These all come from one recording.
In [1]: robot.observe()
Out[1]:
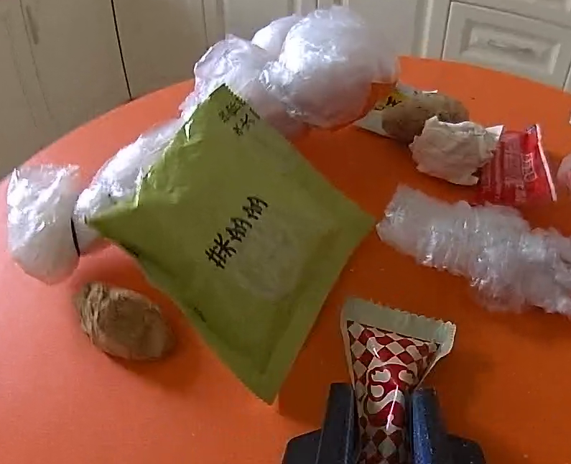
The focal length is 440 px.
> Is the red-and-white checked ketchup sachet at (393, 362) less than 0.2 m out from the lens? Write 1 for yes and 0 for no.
1
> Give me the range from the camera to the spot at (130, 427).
0.168 m
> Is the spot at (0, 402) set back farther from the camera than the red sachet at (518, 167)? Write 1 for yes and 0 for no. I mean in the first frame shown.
0
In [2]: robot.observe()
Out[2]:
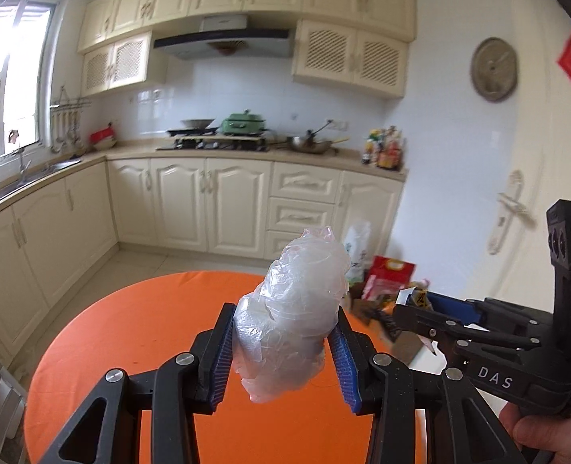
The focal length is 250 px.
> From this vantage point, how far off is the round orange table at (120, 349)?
0.264 m
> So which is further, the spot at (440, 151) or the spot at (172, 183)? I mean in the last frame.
the spot at (172, 183)
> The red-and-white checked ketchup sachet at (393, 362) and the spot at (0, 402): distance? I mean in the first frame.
0.187 m
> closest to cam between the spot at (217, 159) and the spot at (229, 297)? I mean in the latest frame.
the spot at (229, 297)
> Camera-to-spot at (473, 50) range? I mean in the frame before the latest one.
1.294 m
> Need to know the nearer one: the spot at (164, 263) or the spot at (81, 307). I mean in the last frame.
the spot at (81, 307)
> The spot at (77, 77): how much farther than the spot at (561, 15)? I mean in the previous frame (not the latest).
0.423 m
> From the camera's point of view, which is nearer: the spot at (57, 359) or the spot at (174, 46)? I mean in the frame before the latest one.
the spot at (57, 359)
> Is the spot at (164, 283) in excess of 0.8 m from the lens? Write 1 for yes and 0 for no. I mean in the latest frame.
0
